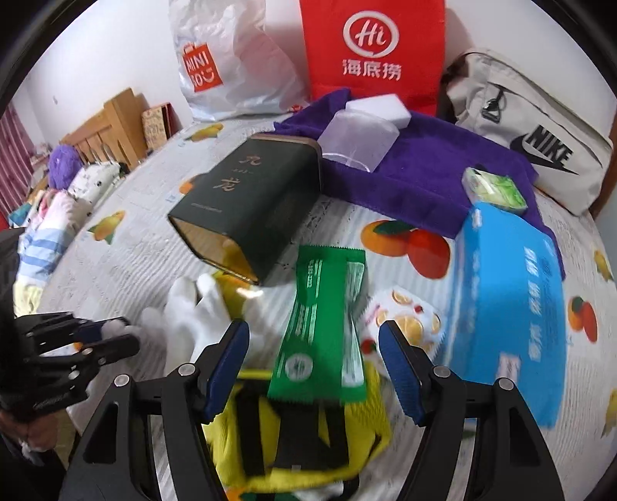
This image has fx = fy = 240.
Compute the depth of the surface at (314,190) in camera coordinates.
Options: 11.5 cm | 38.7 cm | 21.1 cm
21.1 cm
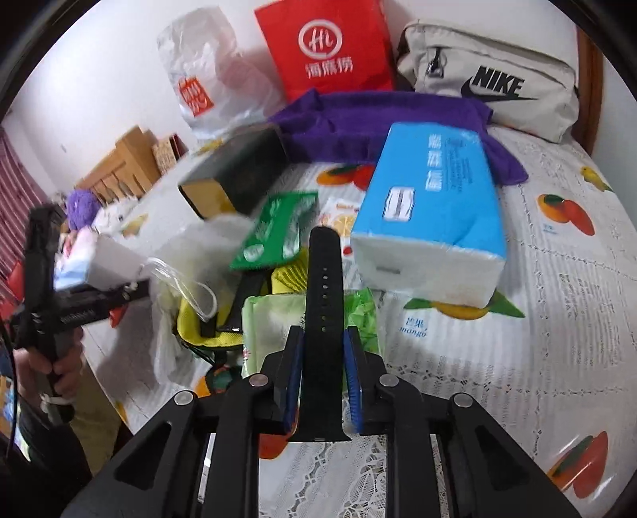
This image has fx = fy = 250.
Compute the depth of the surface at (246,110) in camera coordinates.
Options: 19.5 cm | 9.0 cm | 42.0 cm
42.0 cm
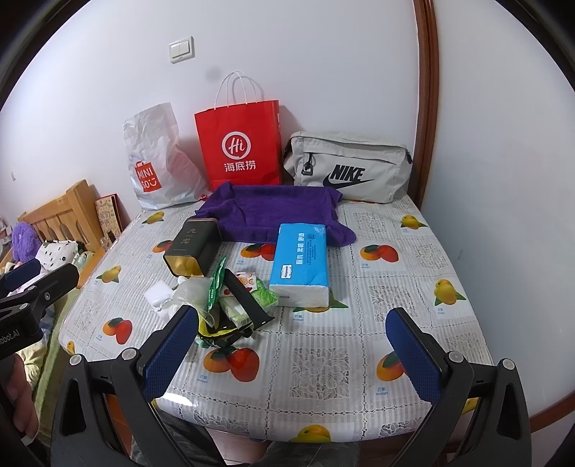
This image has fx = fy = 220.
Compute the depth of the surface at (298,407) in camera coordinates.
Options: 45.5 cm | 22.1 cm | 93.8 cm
22.1 cm
